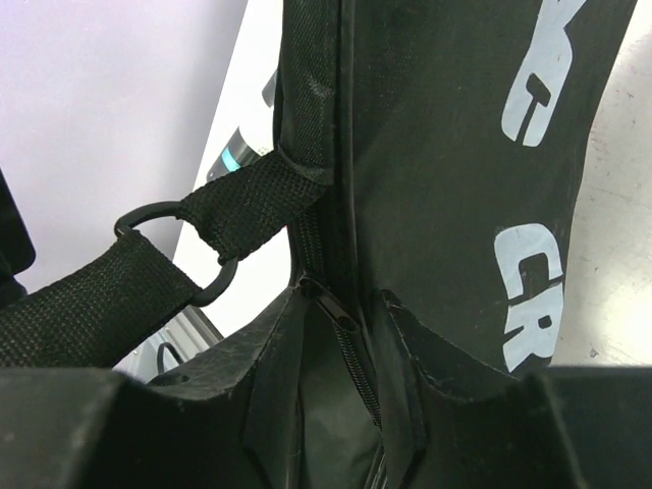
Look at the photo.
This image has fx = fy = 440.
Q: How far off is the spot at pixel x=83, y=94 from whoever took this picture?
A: 51.3 cm
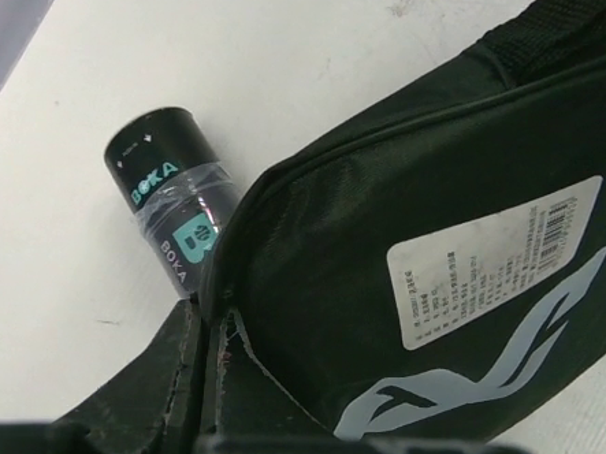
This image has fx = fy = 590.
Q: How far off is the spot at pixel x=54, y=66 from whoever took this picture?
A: 45.6 cm
